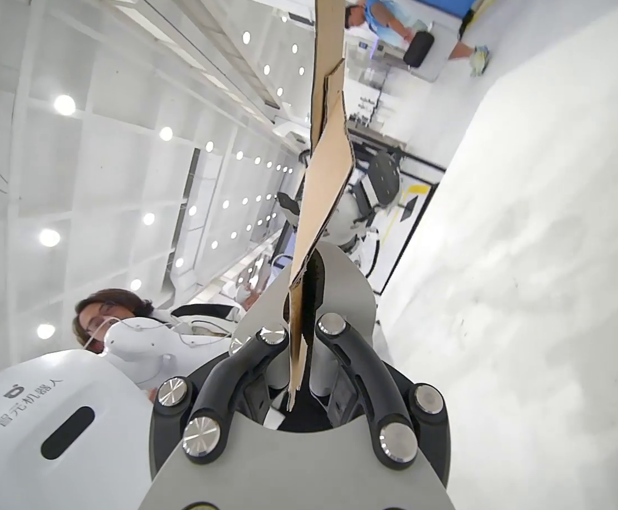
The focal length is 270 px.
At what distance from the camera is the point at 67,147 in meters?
2.644

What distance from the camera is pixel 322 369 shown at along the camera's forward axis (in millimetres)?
89

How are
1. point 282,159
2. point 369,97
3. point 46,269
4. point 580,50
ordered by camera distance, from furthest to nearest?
point 282,159 > point 369,97 > point 46,269 > point 580,50

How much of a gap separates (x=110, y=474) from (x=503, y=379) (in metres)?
0.449

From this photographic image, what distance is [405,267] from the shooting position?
677 millimetres

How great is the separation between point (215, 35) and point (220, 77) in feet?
1.806

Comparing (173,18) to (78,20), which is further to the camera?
(173,18)

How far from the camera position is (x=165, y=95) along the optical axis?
349.3cm

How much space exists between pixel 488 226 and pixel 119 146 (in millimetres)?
4010

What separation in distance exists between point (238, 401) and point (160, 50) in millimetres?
4443

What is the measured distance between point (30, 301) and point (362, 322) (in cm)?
410.8

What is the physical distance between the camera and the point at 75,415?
0.982 ft

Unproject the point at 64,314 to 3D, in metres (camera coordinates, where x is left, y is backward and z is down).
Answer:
(3.063, -3.204, 0.749)

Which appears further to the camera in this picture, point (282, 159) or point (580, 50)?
point (282, 159)

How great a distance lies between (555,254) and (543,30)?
2.313 metres

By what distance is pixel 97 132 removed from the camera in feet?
9.450

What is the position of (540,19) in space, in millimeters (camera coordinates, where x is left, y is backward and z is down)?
(-1570, -1620, -1596)

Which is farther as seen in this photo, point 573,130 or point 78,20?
point 78,20

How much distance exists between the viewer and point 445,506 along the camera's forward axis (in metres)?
0.049

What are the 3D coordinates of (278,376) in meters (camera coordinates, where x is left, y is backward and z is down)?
(0.011, -0.086, 0.039)

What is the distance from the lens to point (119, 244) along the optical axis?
3654 millimetres

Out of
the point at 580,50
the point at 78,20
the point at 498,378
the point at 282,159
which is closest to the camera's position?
the point at 498,378

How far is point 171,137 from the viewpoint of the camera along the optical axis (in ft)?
12.548
